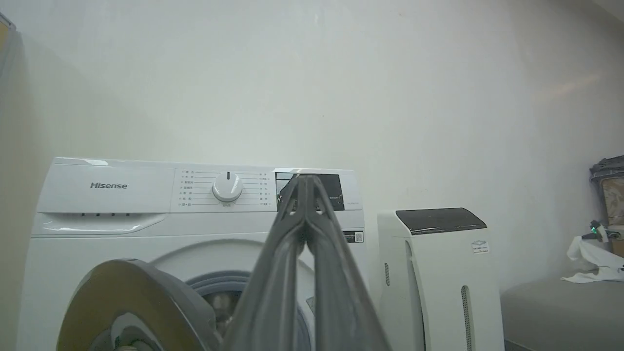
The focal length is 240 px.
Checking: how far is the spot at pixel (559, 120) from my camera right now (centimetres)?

141.0 cm.

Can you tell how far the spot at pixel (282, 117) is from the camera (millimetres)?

931 mm.

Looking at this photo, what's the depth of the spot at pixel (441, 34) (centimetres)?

123.2 cm.

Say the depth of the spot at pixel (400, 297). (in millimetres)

808 mm.

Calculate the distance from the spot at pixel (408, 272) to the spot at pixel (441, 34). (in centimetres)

122.2 cm.

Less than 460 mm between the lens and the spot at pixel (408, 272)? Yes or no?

No.

